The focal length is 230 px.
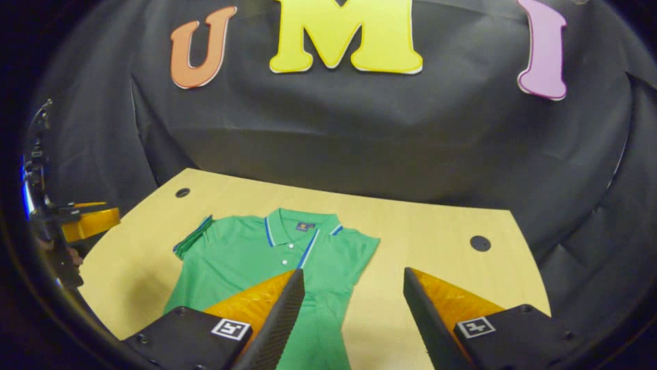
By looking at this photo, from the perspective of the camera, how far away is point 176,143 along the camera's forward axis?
0.690 metres

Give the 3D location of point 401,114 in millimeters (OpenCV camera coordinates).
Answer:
(153, -170, 434)

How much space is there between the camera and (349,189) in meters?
0.601

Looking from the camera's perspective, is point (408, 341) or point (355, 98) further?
point (355, 98)

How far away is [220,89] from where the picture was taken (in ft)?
1.701

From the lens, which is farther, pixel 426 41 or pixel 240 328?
pixel 426 41

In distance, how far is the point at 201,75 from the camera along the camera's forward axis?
0.509 metres

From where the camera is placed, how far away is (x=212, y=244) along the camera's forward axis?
434 millimetres

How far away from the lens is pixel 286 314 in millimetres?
102

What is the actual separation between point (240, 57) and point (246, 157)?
13.10 inches

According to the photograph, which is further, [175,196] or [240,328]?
[175,196]

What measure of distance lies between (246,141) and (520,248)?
79.1cm

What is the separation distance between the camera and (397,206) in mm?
551

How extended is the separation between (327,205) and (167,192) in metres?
0.572

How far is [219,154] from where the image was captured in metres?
0.658

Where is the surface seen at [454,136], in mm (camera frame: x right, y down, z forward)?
(276, -120, 423)

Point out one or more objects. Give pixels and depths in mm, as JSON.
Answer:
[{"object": "shirt", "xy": [267, 268], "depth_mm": 386}]

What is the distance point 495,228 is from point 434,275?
0.240m
